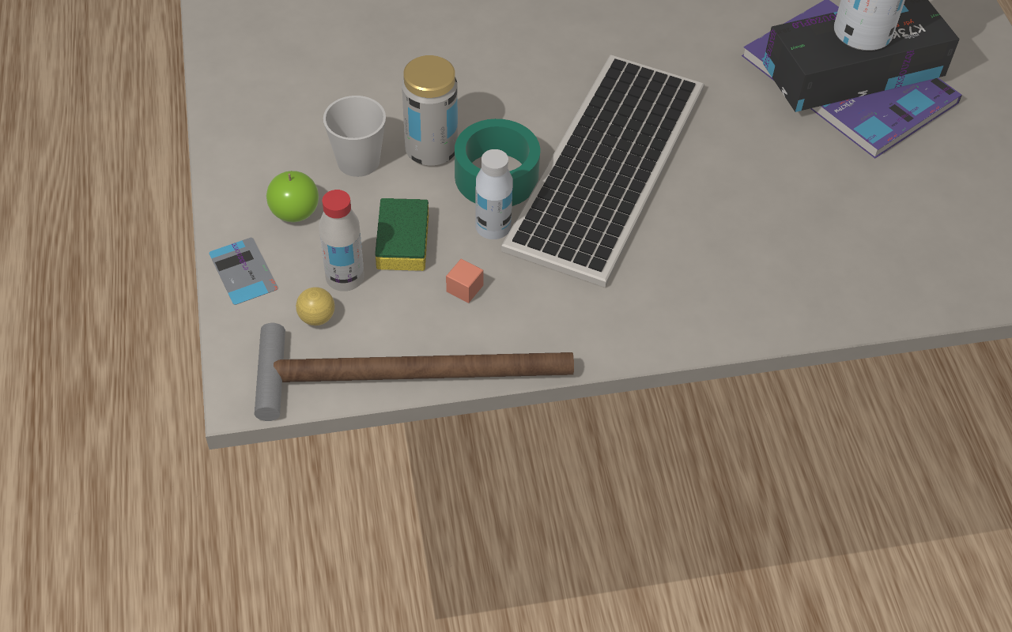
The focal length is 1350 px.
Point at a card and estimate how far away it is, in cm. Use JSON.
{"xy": [243, 271], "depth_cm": 155.0}
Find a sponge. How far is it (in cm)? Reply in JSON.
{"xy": [402, 234], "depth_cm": 155.2}
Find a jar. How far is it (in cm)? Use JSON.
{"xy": [430, 110], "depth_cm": 157.5}
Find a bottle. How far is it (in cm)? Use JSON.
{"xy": [341, 242], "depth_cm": 146.8}
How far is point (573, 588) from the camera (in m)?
2.261
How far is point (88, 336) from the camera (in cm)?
254.9
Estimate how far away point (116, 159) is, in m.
2.822
